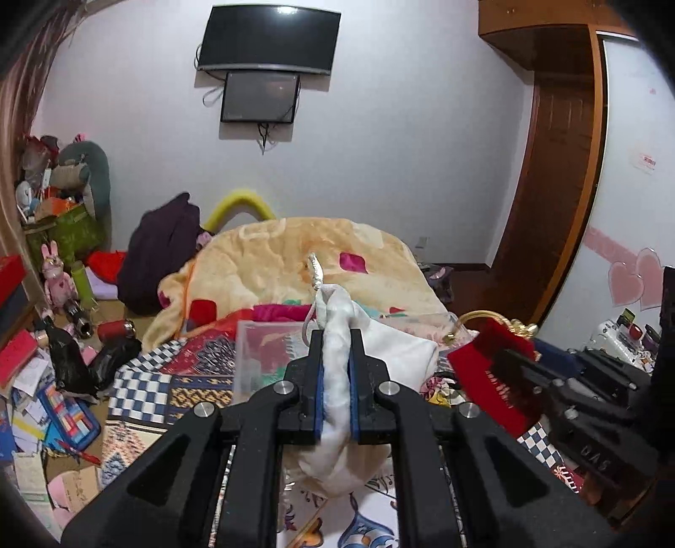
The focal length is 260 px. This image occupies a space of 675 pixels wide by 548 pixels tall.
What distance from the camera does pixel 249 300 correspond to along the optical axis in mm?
611

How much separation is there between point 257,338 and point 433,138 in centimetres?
175.2

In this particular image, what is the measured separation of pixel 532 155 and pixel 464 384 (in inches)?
93.82

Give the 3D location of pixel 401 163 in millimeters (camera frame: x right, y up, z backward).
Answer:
(418, 713, -1556)

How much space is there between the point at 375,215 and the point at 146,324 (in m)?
1.47

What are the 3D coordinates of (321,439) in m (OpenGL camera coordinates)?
(-0.006, -0.055, -0.073)

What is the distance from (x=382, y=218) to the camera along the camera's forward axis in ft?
5.66

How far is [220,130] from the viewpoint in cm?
116.8

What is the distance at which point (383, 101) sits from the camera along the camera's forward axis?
131.1 cm

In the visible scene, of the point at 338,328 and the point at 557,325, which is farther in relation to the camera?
the point at 557,325

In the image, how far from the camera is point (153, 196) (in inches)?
47.74

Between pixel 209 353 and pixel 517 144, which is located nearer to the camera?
pixel 209 353

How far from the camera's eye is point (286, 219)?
82.2cm

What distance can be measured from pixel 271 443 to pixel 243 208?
1.53 metres

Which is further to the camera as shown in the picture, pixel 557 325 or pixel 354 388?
pixel 557 325

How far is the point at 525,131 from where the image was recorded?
1573mm

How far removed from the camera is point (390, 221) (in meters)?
1.76

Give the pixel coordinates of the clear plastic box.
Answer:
(262, 358)
